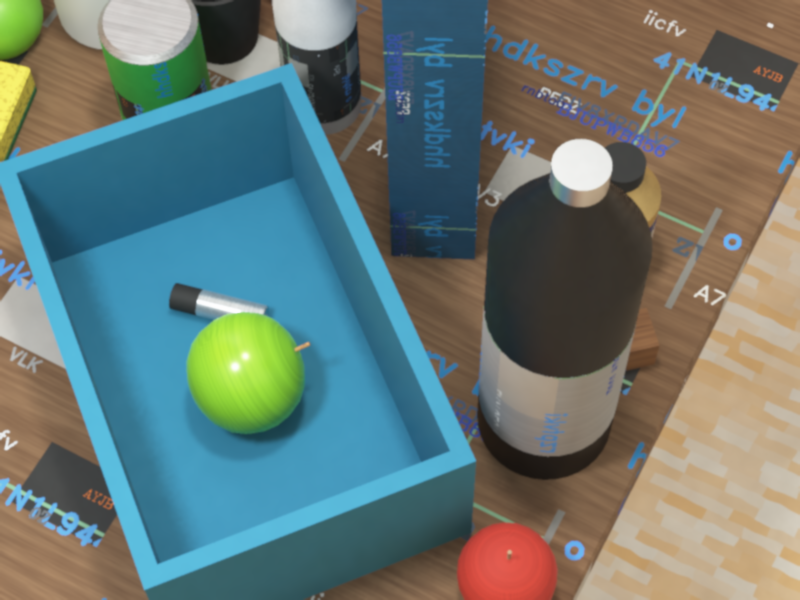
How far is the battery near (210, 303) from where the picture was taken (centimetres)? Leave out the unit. 115
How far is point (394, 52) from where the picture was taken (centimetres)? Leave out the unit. 98
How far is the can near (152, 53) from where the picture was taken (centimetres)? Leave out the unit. 113
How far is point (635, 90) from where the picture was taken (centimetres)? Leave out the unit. 125
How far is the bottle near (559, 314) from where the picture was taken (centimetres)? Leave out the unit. 91
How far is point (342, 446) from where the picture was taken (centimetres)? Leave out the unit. 113
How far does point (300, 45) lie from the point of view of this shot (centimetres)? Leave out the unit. 115
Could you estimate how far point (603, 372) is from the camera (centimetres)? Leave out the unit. 99
